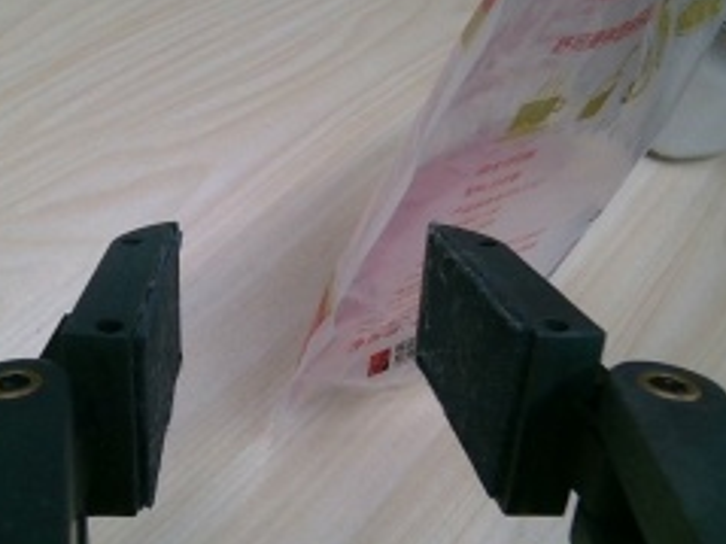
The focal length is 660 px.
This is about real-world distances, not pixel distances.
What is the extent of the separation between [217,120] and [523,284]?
0.683ft

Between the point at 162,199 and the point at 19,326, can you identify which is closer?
the point at 19,326

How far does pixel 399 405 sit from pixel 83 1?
0.770ft

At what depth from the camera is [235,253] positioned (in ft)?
0.772

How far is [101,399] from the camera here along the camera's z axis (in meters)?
0.076

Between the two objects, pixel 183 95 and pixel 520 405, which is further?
pixel 183 95

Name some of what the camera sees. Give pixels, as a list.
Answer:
- pouch (527, 110)

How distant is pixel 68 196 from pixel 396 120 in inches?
5.97

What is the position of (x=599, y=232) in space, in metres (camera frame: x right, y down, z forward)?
(0.099, -0.017, 0.301)

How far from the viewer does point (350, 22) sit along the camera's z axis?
34.5cm

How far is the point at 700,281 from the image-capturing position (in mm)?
301

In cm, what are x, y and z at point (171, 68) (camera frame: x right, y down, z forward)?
(-8.5, -9.1, 28.4)

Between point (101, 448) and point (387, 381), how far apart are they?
0.458 ft

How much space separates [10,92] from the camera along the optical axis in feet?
0.813

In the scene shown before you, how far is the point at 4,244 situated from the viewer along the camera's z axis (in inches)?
8.17

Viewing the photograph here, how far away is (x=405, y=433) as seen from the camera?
0.702 ft

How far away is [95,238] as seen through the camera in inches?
8.66

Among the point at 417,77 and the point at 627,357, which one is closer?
the point at 627,357
